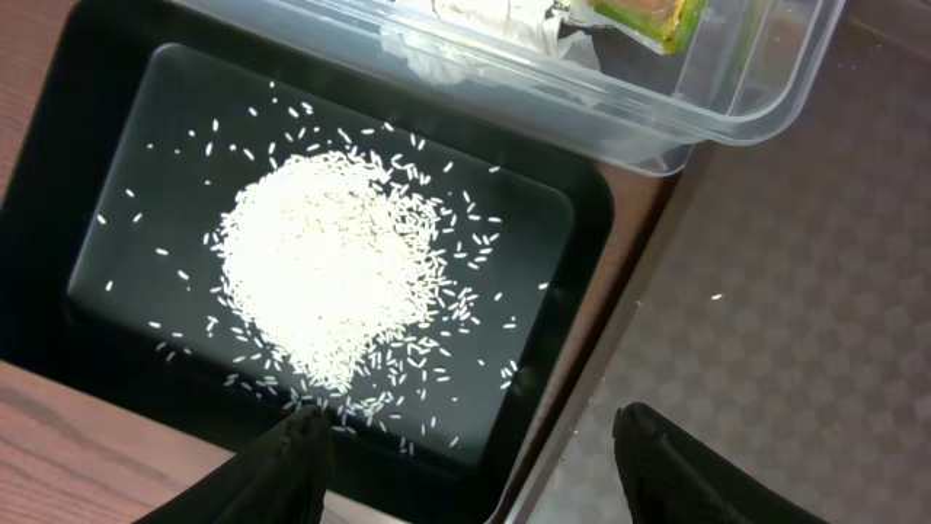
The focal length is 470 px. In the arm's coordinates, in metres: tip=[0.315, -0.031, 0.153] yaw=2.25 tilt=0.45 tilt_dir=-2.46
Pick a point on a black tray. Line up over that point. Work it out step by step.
Black tray: pixel (79, 336)
Where the gripper would land: (467, 324)
Error right in the picture ≈ -0.217 m
Error up in the picture ≈ -0.011 m
Picture right, in the arm's axes = (cos(yaw), sin(yaw)) = (cos(2.25), sin(2.25)) = (-0.628, 0.778)
Picture up, in the arm's axes = (-sin(yaw), cos(yaw)) = (-0.778, -0.628)
Move = error right × picture right + error up × picture up = -0.217 × (-0.628, 0.778) + (-0.011) × (-0.778, -0.628) = (0.145, -0.162) m
Goal = tip + move = (0.315, -0.031) + (0.145, -0.162) = (0.460, -0.193) m
Length of the move = √(0.145² + (-0.162)²) = 0.217 m
Lined up before moving (within 0.02 m)? 0.217 ≥ 0.02, so no
